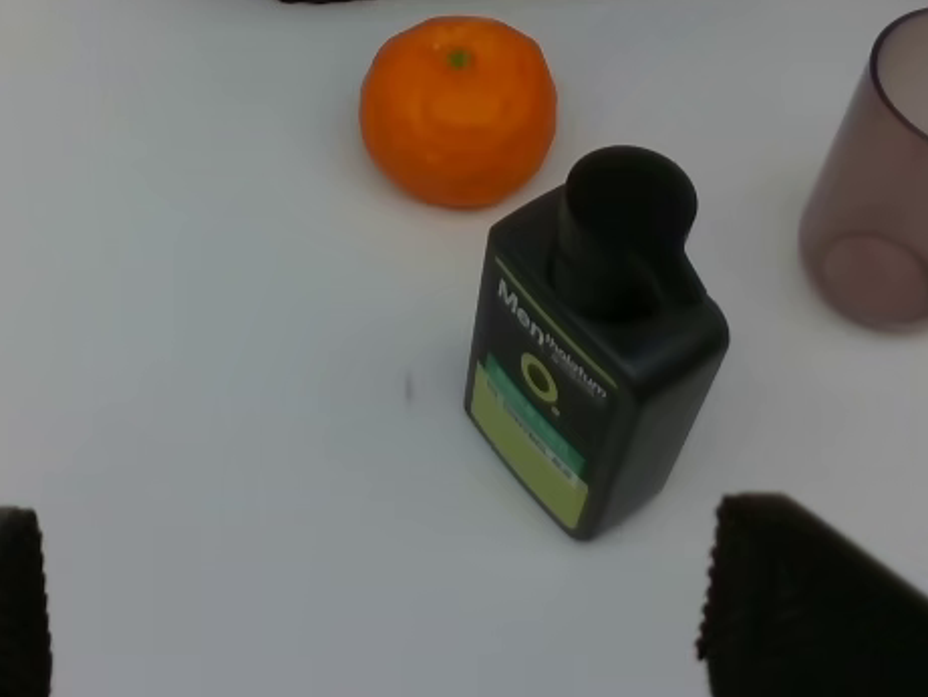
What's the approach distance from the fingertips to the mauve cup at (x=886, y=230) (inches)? 10.2 inches ahead.
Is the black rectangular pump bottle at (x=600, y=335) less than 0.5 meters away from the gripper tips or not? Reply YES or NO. YES.
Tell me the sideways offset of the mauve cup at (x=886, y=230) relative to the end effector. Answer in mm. Something like 171 millimeters right.
